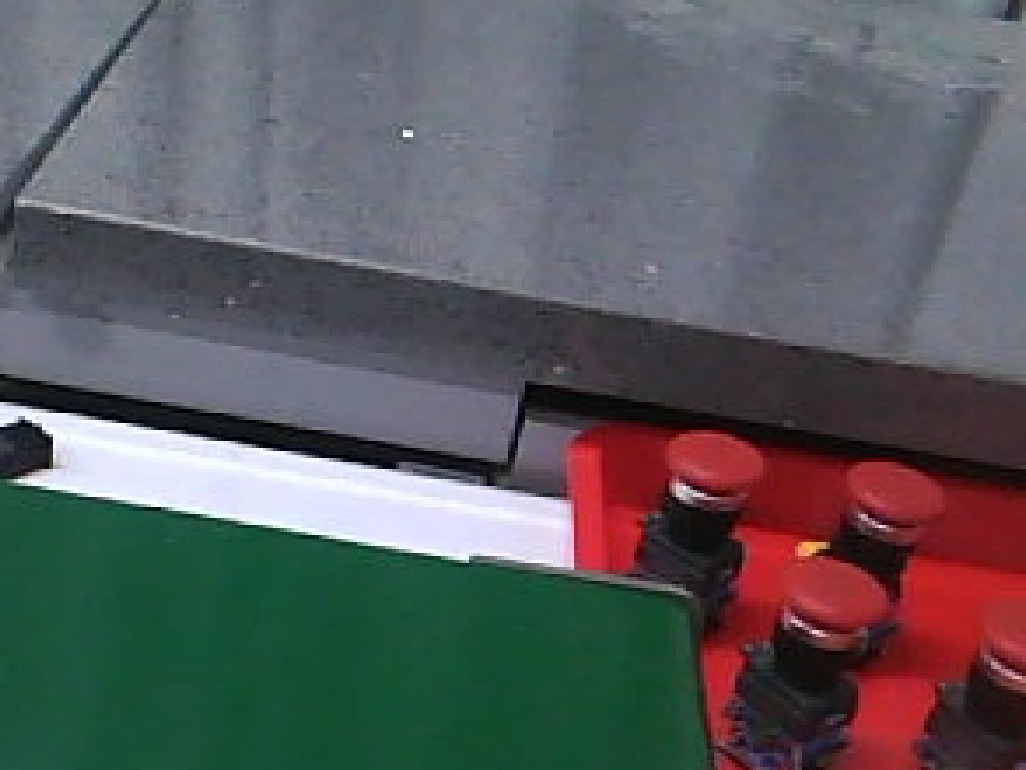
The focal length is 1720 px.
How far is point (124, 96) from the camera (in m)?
0.812
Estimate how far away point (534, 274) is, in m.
0.709
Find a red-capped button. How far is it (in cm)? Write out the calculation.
Position in the image: (709, 460)
Opposite edges: (667, 445), (758, 482)
Apparent span = √((758 - 667)² + (482 - 445)²) = 98 px
Real span ≈ 3.6 cm
Distance = focal length · real span / apparent span = 1720 · 3.6 / 98 = 63.2 cm
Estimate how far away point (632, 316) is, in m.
0.693
